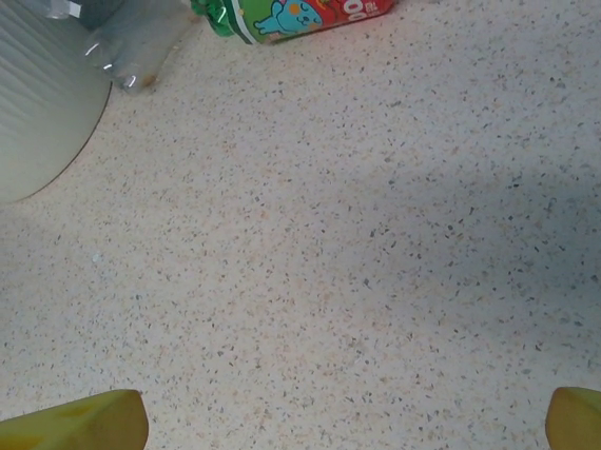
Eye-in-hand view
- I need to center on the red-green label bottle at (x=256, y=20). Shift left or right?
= left
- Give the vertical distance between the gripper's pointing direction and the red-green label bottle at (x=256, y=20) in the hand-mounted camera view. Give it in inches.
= up 3.8
